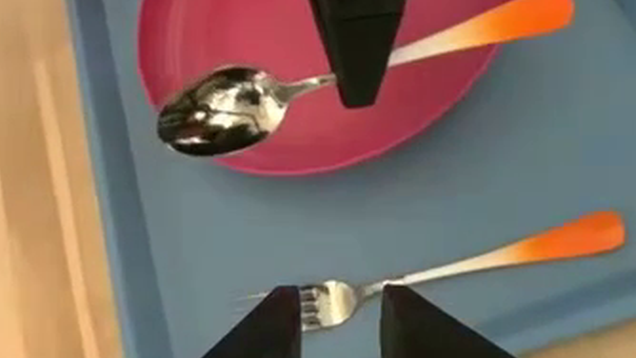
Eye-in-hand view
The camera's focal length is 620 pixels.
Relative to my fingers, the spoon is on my left.
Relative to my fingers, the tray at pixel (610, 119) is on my right.
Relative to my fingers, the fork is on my right.
